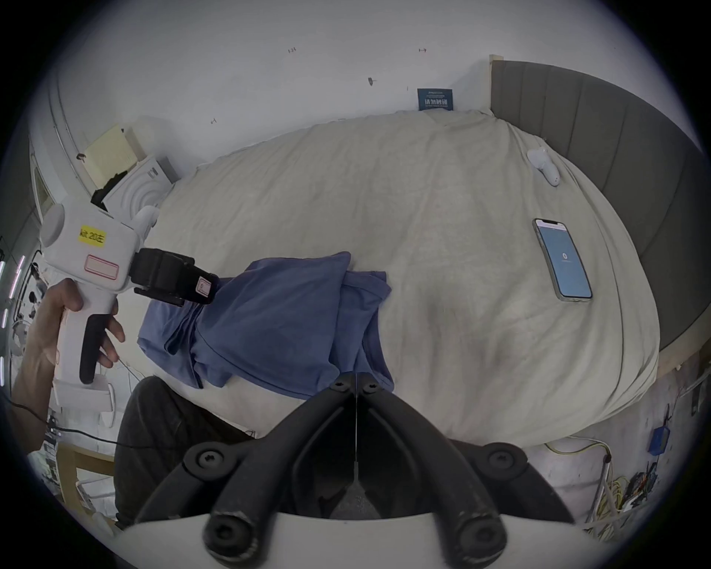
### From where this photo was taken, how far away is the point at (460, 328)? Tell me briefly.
In camera coordinates, the point at (460, 328) has a depth of 0.201 metres.

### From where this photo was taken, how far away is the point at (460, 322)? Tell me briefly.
In camera coordinates, the point at (460, 322) has a depth of 0.205 metres.

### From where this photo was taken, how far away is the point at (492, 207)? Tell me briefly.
In camera coordinates, the point at (492, 207) has a depth of 0.282 metres.

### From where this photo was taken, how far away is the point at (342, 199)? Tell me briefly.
In camera coordinates, the point at (342, 199) has a depth of 0.362 metres.

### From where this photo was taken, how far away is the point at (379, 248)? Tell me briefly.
In camera coordinates, the point at (379, 248) has a depth of 0.283 metres.

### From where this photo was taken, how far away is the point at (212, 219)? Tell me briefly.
In camera coordinates, the point at (212, 219) has a depth of 0.455 metres.

